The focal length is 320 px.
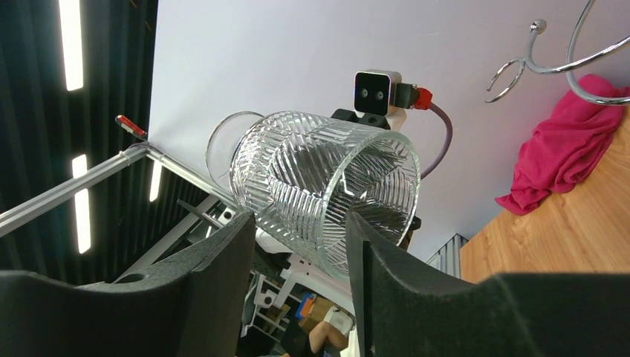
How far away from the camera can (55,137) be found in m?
2.08

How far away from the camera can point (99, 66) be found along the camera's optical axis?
6.927 ft

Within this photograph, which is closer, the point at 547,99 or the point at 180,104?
the point at 547,99

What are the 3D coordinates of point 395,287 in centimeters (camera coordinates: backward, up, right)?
(-6.7, -2.3, 1.8)

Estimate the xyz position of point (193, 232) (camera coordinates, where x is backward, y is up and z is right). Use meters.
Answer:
(-4.646, -0.811, -1.726)

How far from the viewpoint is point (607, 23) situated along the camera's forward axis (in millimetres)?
521

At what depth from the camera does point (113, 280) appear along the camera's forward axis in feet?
12.36

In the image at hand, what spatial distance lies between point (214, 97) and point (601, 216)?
831 mm

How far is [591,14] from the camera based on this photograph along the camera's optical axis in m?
0.52

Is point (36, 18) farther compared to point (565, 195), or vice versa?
point (36, 18)

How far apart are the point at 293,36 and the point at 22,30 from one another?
176.9 cm

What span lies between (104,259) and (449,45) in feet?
12.78

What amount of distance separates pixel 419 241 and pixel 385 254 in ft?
2.72

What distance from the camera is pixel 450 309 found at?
44 mm

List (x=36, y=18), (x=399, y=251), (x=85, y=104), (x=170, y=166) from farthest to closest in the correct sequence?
(x=85, y=104) > (x=36, y=18) > (x=170, y=166) > (x=399, y=251)

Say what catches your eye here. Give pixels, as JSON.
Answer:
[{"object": "bowl", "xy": [328, 187]}]

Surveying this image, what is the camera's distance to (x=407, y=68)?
0.66m

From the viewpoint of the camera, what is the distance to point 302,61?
2.391 ft
